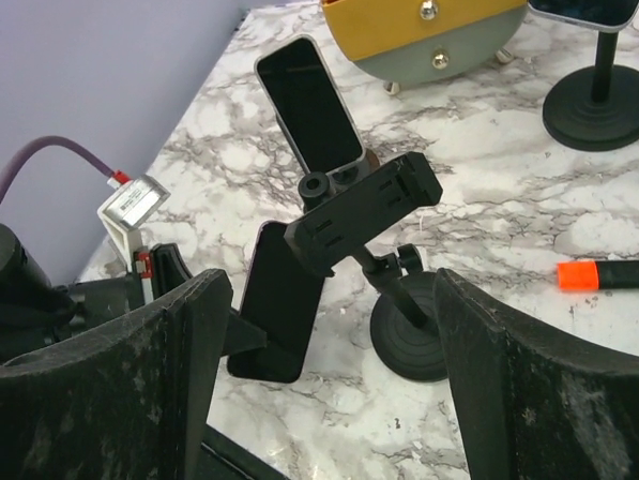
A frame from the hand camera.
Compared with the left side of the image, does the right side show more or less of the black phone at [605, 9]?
More.
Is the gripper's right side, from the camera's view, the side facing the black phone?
Yes.
